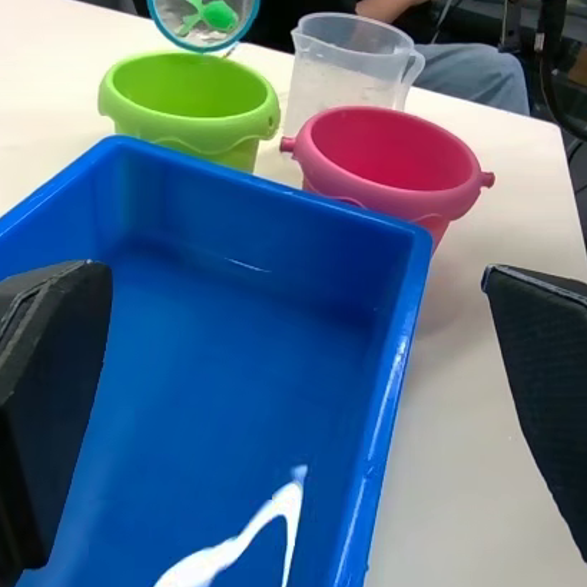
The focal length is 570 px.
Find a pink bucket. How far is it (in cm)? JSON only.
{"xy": [375, 158], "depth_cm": 40.7}
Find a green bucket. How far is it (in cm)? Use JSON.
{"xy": [204, 106], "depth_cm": 43.6}
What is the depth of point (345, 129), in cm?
39.3
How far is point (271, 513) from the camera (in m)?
0.249
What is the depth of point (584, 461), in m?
0.072
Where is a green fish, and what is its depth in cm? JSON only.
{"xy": [219, 15], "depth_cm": 40.7}
